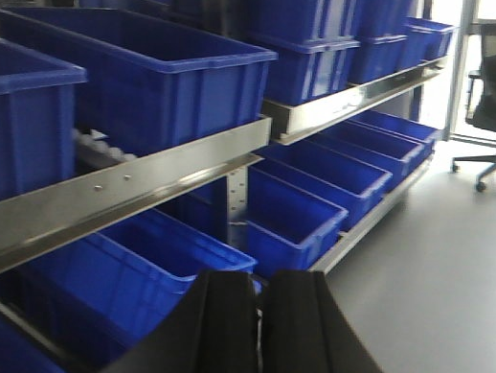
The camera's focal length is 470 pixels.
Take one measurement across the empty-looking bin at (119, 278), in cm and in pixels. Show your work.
Actual size: about 41.8 cm
Edges: (45, 327), (196, 230)
Size in pixels = sqrt((196 - 45)^2 + (327 - 230)^2) = 179 px
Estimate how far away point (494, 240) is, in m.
2.234
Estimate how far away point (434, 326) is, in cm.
162.1
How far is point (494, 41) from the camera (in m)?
2.666
